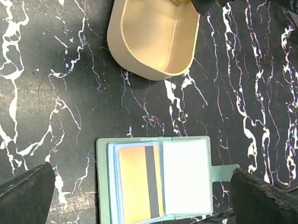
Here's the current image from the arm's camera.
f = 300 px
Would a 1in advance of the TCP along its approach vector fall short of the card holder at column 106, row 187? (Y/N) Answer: Y.
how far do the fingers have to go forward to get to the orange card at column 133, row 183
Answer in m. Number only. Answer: 0.097
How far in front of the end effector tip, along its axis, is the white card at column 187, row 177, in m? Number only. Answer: 0.123
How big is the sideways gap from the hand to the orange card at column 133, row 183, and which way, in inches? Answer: 0.5 left
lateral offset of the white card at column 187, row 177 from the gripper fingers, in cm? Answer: 5.6 right
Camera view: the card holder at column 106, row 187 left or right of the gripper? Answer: left
